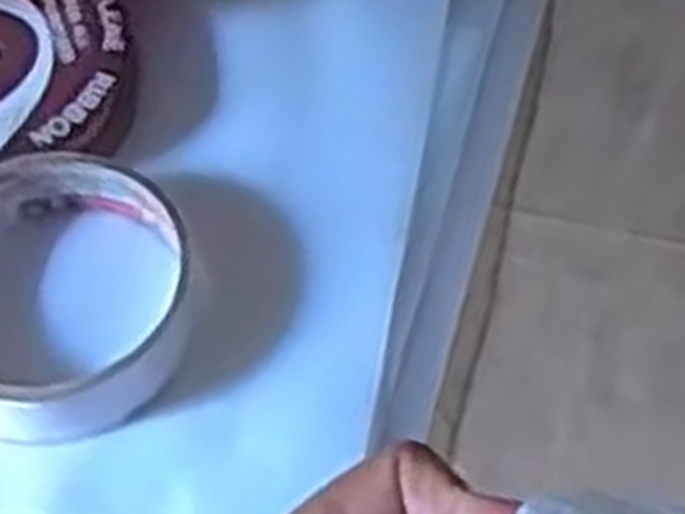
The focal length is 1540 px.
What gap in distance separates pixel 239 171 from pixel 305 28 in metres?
0.063

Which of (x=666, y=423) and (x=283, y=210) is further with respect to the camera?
(x=283, y=210)

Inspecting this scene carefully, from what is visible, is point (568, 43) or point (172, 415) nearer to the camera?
point (172, 415)

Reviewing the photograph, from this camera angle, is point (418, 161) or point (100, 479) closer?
point (100, 479)

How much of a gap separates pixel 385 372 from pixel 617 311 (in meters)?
0.074

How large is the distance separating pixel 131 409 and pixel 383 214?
0.317 feet

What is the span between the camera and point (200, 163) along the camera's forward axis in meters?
0.490

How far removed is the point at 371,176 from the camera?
485 millimetres

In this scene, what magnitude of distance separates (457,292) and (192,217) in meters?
0.085

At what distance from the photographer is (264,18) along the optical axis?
52.5 cm

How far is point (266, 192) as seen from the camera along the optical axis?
48.5 centimetres

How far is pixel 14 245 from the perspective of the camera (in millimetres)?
482

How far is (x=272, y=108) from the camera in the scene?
505 millimetres

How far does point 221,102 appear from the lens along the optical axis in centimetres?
50.6

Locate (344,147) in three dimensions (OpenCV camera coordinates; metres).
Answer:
(0.001, -0.035, 0.493)

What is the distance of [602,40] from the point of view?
0.516 m

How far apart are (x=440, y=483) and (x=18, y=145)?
0.696 feet

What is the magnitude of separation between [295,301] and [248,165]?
5.4 cm

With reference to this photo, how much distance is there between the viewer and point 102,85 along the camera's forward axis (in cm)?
48.7

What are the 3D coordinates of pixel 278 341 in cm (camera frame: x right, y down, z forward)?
(-1.9, 2.5, 45.6)

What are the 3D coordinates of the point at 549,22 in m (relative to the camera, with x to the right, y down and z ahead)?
(0.070, -0.080, 0.520)
